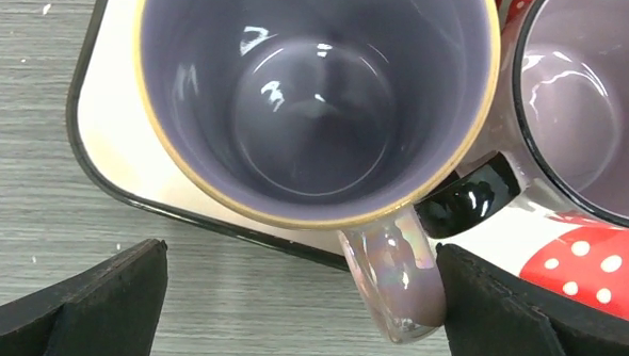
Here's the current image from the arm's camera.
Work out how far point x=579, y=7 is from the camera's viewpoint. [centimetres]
18 centimetres.
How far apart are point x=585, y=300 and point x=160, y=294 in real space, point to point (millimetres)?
194 millimetres.
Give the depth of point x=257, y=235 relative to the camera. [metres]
0.21 metres.
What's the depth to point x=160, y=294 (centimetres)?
15 centimetres.
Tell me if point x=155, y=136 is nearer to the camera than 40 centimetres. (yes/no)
Yes.
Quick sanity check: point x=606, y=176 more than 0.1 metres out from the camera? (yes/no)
Yes.
